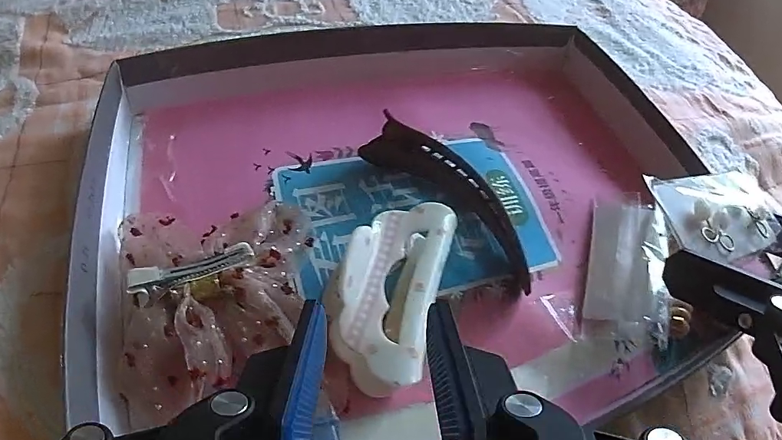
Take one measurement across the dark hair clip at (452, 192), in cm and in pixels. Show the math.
Real size ≈ 8.3 cm
Edge pixels: (381, 132), (524, 254)
Apparent size = √((524 - 381)² + (254 - 132)²) = 188 px
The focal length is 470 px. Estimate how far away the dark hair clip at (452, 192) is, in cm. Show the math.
Depth = focal length × real size / apparent size = 470 × 8.3 / 188 = 20.8 cm
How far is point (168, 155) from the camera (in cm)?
22.7
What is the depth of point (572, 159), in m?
0.258
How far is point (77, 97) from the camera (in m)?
0.248
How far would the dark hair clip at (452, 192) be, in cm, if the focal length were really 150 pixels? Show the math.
Depth = focal length × real size / apparent size = 150 × 8.3 / 188 = 6.6 cm
